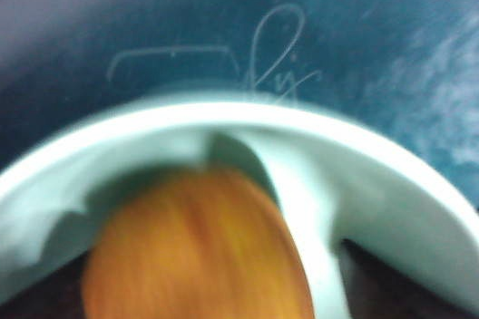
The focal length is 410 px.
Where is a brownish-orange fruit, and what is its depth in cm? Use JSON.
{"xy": [194, 281], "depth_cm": 8.4}
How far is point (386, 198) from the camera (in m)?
0.105
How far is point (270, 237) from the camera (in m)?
0.093
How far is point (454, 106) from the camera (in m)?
0.139
